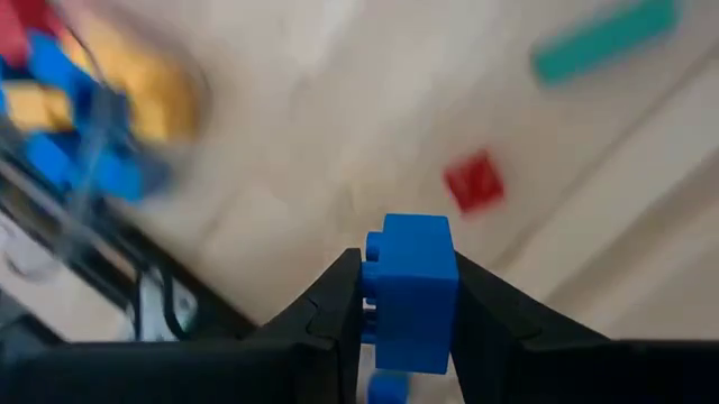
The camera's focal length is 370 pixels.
- Range to pixel (446, 322)?
- 87 mm
- Checking: how far is the small blue block seen at (410, 288) from my camera right now?
- 84 mm
- how far the small blue block seen at (410, 288) from pixel (446, 322)
- 13 mm
- What's the straight distance from pixel (58, 27) over to pixel (230, 61)?
- 127 mm
- Would pixel (348, 66) be more than 100 mm from the camera in this shot?
- Yep
